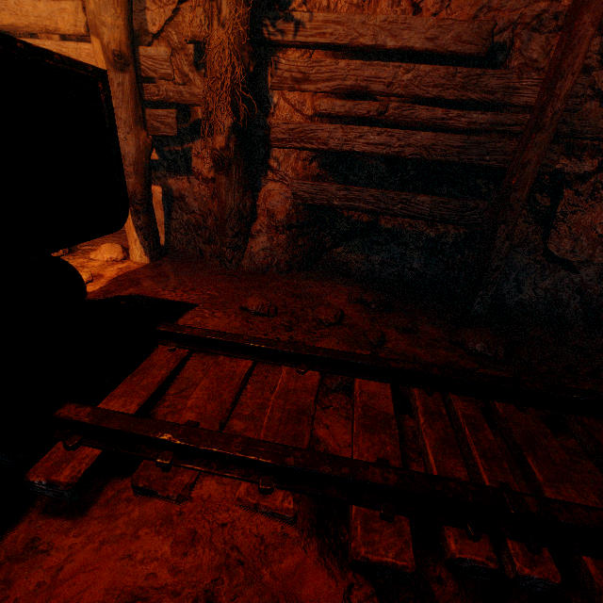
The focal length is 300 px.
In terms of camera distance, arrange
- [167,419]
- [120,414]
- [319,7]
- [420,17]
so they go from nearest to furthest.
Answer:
1. [120,414]
2. [167,419]
3. [420,17]
4. [319,7]

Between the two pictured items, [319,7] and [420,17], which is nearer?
[420,17]

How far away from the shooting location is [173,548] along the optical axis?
98cm

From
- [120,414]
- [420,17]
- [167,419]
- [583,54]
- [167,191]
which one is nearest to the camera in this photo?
[120,414]

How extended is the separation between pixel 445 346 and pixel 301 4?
10.5 feet

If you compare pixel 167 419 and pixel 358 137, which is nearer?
pixel 167 419

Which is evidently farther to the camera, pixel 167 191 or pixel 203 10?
pixel 167 191

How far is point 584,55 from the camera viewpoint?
2.19 metres

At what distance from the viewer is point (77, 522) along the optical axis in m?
1.12

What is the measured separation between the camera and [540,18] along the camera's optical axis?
248 cm

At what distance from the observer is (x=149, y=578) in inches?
36.0

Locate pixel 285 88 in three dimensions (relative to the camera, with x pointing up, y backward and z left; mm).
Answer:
(1996, -2820, 154)

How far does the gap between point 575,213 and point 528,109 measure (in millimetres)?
1146

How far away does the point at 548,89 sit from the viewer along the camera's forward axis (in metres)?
2.30

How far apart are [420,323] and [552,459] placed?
5.28 ft

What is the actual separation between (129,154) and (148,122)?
16.4 inches

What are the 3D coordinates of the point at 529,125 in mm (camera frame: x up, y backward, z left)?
(1454, -2494, -1882)

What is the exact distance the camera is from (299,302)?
2.81 meters

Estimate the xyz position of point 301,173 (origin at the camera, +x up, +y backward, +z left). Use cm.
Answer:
(133, -314, 0)

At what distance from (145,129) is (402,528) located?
3.82 metres

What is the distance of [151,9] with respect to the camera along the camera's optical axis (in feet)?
9.58

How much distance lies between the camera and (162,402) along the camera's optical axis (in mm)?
1619

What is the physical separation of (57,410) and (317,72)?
10.3ft
